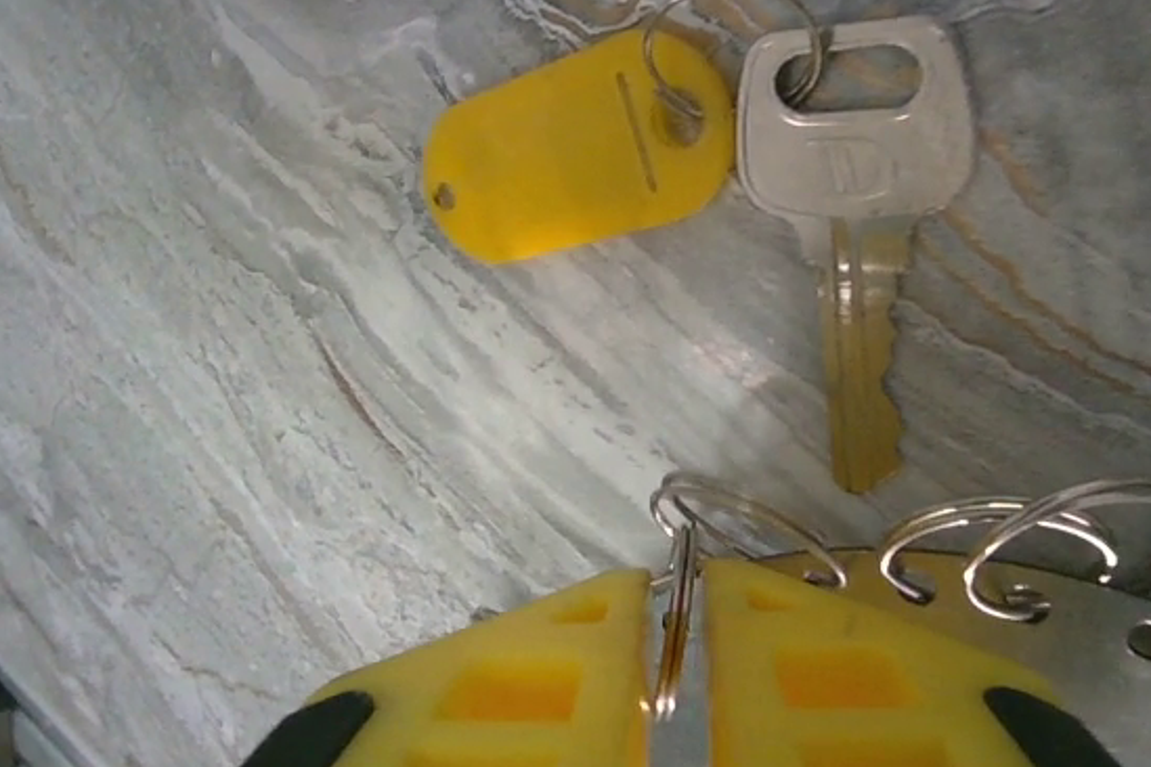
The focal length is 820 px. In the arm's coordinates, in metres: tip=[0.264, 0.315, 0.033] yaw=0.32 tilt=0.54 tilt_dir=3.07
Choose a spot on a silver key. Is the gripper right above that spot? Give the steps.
Silver key: pixel (856, 177)
Where the gripper would land: (739, 536)
Gap right in the picture ~ 0.015 m
Gap up in the picture ~ 0.048 m
Picture right, in the arm's axes = (cos(yaw), sin(yaw)) = (cos(0.32), sin(0.32)) = (0.949, 0.315)
Picture up, in the arm's axes = (-sin(yaw), cos(yaw)) = (-0.315, 0.949)
Move = gap right * picture right + gap up * picture up = 0.015 * (0.949, 0.315) + 0.048 * (-0.315, 0.949) = (-0.001, 0.050) m
Goal = tip + move = (0.264, 0.315) + (-0.001, 0.050) = (0.263, 0.365) m
Distance to move = sqrt((-0.001)**2 + 0.050**2) = 0.050 m
Lined up (within 0.02 m)? 0.050 >= 0.02, so no
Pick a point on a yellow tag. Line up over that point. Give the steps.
Yellow tag: pixel (562, 158)
Where the gripper would land: (739, 536)
Gap right in the picture ~ -0.021 m
Gap up in the picture ~ 0.049 m
Picture right, in the arm's axes = (cos(yaw), sin(yaw)) = (cos(0.32), sin(0.32)) = (0.949, 0.315)
Picture up, in the arm's axes = (-sin(yaw), cos(yaw)) = (-0.315, 0.949)
Move = gap right * picture right + gap up * picture up = -0.021 * (0.949, 0.315) + 0.049 * (-0.315, 0.949) = (-0.035, 0.040) m
Goal = tip + move = (0.264, 0.315) + (-0.035, 0.040) = (0.229, 0.355) m
Distance to move = sqrt((-0.035)**2 + 0.040**2) = 0.053 m
Already lined up (within 0.02 m)? 0.053 >= 0.02, so no
